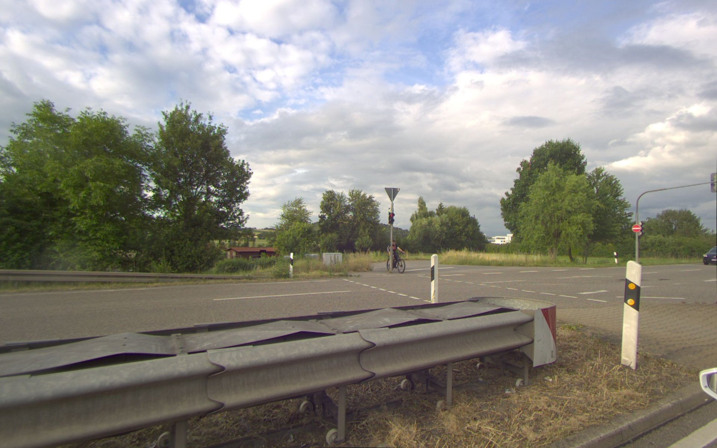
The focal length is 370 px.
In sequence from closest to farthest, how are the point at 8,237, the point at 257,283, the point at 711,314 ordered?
the point at 711,314
the point at 257,283
the point at 8,237

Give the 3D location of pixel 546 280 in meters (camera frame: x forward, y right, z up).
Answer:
(13.48, 6.78, -1.92)

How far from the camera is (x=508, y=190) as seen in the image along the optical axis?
135 feet

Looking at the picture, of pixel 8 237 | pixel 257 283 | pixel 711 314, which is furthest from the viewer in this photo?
pixel 8 237

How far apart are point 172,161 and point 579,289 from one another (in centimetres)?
1452

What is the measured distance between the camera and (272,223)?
69.6 metres

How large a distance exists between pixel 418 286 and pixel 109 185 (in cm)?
1163

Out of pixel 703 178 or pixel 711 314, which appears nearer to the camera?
pixel 711 314

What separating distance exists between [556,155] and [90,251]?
129 feet

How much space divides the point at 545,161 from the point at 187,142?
1176 inches

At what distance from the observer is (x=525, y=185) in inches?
1478

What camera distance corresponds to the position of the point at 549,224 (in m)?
32.8

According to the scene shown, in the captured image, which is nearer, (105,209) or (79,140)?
(79,140)

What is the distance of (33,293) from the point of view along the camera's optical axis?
9925 millimetres

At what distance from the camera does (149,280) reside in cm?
1255

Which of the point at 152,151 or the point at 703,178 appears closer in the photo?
the point at 152,151

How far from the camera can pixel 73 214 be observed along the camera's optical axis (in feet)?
45.6

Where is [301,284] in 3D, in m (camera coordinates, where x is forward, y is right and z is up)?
(12.07, -1.97, -1.83)

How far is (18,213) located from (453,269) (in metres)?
19.2

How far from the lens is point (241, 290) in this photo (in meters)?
10.6

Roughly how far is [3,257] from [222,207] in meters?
7.99

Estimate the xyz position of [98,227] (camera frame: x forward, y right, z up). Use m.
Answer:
(14.46, -10.34, -0.03)

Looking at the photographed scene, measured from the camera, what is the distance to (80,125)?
41.3ft
